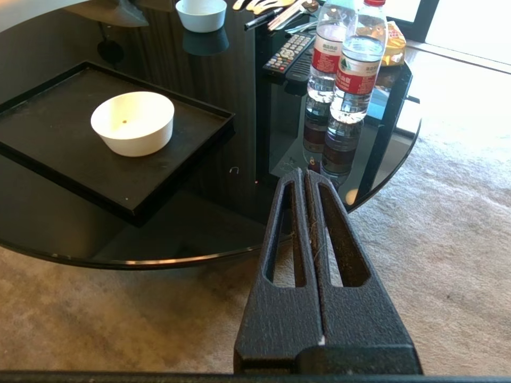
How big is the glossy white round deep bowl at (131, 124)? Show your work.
Real size ≈ 11.7 cm
Endpoints: (91, 124), (172, 124)
Size in pixels = 172 - 91 = 81 px
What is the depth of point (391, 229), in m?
0.98
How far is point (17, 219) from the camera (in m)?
0.43
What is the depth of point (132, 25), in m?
0.83
